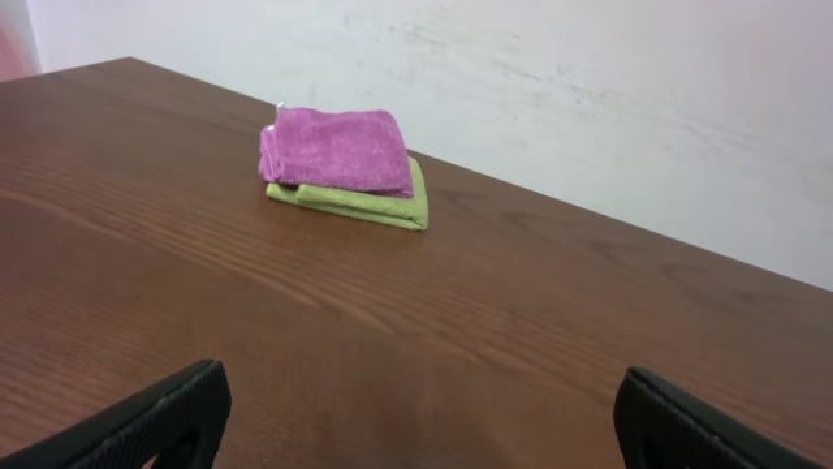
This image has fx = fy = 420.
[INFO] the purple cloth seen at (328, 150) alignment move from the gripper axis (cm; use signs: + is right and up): [-9.5, -4.2]
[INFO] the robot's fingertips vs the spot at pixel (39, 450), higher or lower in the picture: higher
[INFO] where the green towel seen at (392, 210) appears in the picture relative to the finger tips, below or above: above
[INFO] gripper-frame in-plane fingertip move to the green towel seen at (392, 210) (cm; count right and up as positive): [-2.8, -9.8]
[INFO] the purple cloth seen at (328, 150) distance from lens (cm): 44.0
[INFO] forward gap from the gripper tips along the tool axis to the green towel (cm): 33.6
